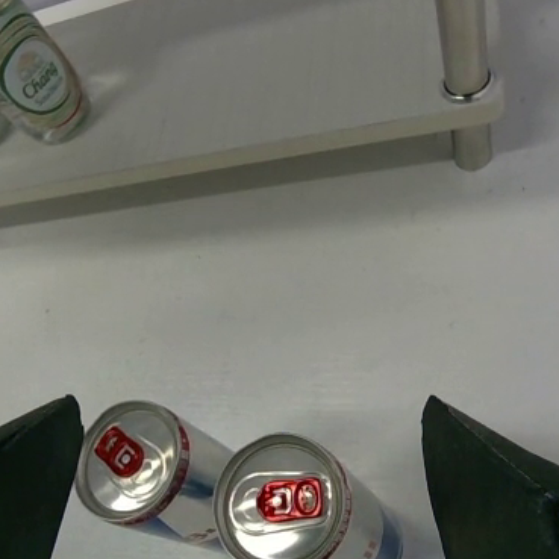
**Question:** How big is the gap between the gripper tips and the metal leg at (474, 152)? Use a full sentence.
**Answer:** The metal leg at (474, 152) lies roughly 12.4 inches from the fingertips.

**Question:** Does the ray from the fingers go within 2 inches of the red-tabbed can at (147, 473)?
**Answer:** Nope

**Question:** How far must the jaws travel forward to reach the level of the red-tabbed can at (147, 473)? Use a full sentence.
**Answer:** The along-axis distance from the fingertips to the red-tabbed can at (147, 473) works out to 1.3 inches.

